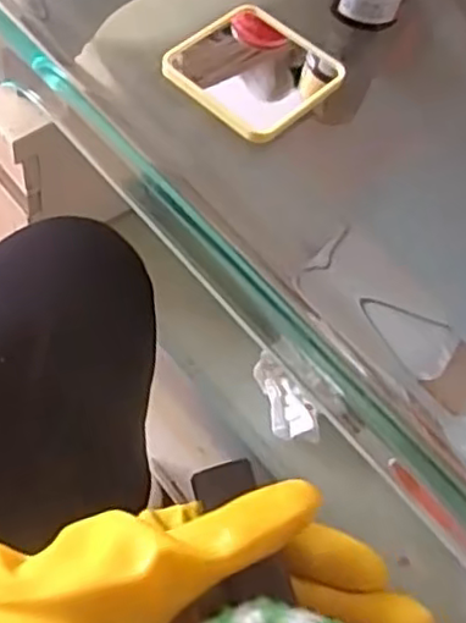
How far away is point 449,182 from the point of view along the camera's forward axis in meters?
0.797

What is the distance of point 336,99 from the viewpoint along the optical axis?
860 millimetres

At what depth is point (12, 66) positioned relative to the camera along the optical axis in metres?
0.516

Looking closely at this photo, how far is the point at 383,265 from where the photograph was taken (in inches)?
28.30

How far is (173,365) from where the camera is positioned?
2.378ft

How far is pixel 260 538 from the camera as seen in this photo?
0.935ft

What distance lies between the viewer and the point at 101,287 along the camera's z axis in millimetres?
486

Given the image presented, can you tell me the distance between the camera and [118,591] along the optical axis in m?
0.271

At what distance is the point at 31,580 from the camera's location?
0.275 metres
